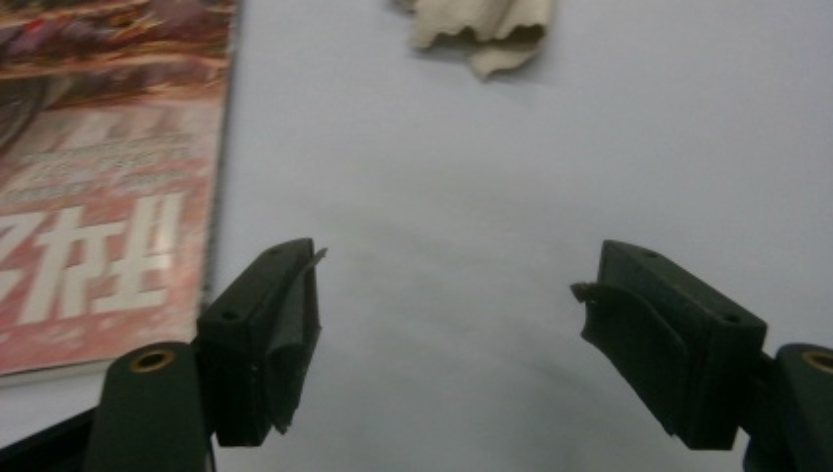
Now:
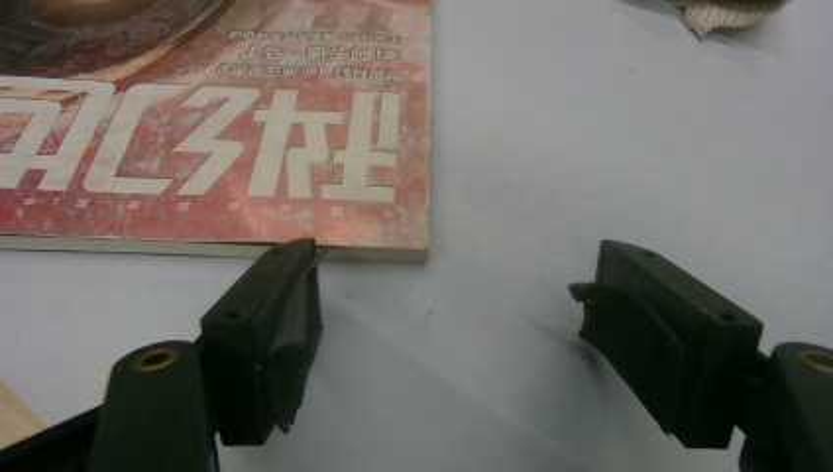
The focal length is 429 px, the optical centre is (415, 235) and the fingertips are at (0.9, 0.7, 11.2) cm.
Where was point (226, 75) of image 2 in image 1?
[14, 202]
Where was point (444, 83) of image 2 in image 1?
[238, 170]
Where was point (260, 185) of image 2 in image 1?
[32, 311]
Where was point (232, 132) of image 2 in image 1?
[13, 261]
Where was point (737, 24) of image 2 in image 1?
[511, 65]
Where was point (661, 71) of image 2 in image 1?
[446, 120]
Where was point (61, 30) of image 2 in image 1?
out of view
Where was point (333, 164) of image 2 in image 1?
[108, 276]
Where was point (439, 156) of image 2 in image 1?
[223, 246]
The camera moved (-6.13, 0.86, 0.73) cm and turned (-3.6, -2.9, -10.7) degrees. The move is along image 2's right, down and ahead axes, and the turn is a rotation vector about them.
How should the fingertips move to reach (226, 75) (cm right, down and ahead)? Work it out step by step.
Match in image 1: (14, 202)
Lens distortion: small
Without the rotation = (14, 202) rotated by (3.6, 2.9, 10.7) degrees = (63, 107)
Parallax in x = 63 − 226 = -163 px
Pixels from centre = 63 − 415 = -352 px
Depth = (focal length × move right − pixels from centre × move ahead) ÷ parallax = (429 × (-6.13) − (-352) × 0.73) ÷ (-163) = (-2629.77 − (-256.96)) ÷ (-163) = -2372.81 ÷ (-163) = 14.6 cm
Right of the camera = (x − centre x) × depth ÷ focal length = (226 − 415) × 14.6 ÷ 429 = -6.4 cm
Down from the camera = (y − centre y) × depth ÷ focal length = (75 − 235) × 14.6 ÷ 429 = -5.4 cm
Offset = (right, down, depth) − fingertips = (-6.4, -5.4, 14.6) − (0.9, 0.7, 11.2) = (-7.3, -6.1, 3.4) cm
Between the fingers? no
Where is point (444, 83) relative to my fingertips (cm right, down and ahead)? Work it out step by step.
Match in image 1: (238, 170)
Lens distortion: small
Without the rotation = (238, 170) rotated by (3.6, 2.9, 10.7) degrees = (278, 114)
Parallax in x = 278 − 444 = -166 px
Pixels from centre = 278 − 415 = -137 px
Depth = (focal length × move right − pixels from centre × move ahead) ÷ parallax = (429 × (-6.13) − (-137) × 0.73) ÷ (-166) = (-2629.77 − (-100.01)) ÷ (-166) = -2529.76 ÷ (-166) = 15.2 cm
Right of the camera = (x − centre x) × depth ÷ focal length = (444 − 415) × 15.2 ÷ 429 = 1.0 cm
Down from the camera = (y − centre y) × depth ÷ focal length = (83 − 235) × 15.2 ÷ 429 = -5.4 cm
Offset = (right, down, depth) − fingertips = (1.0, -5.4, 15.2) − (0.9, 0.7, 11.2) = (0.1, -6.1, 4.0) cm
Between the fingers? no
